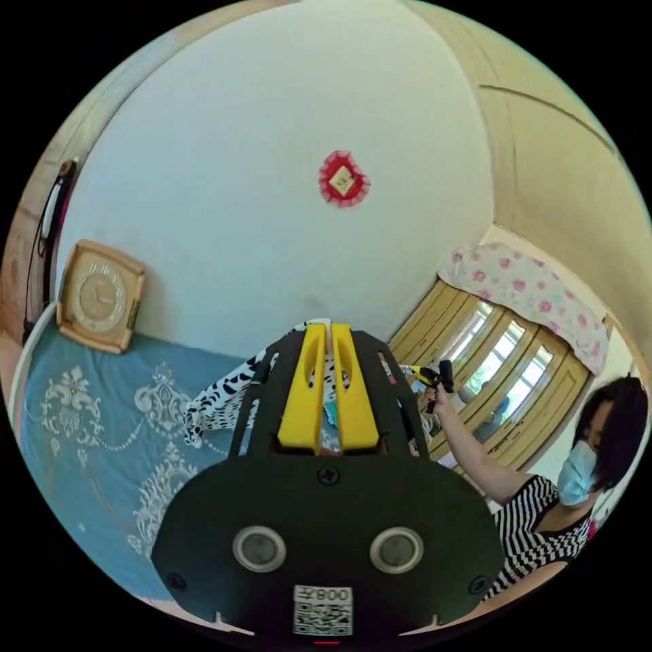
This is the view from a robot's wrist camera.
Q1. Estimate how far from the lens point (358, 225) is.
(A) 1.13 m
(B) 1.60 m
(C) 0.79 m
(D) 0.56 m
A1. C

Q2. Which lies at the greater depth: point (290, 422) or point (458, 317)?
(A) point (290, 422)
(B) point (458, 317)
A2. B

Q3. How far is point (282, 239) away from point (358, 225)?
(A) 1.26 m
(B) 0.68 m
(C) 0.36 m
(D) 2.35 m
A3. C

